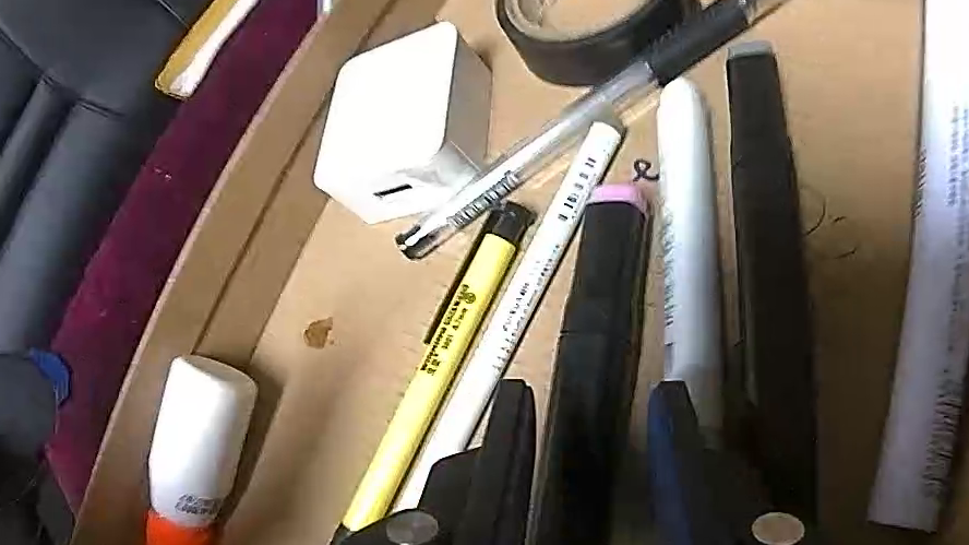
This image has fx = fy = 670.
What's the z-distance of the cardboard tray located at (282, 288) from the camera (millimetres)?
204
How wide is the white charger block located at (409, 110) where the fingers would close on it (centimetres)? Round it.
6
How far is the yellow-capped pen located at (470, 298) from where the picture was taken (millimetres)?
165
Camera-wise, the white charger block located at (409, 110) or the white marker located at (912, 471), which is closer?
white marker
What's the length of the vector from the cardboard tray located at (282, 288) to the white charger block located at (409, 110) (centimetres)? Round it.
8
